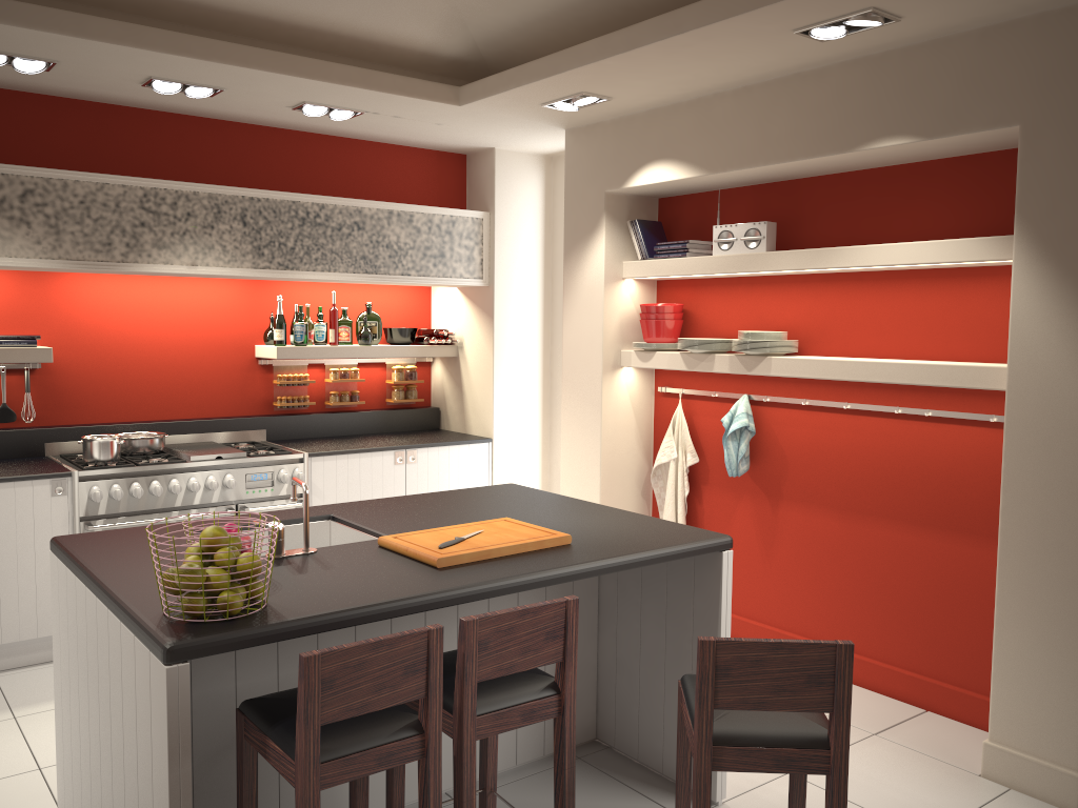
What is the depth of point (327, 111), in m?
5.216
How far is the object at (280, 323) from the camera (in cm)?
607.9
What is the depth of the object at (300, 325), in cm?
614.7
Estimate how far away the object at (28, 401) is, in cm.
542.5
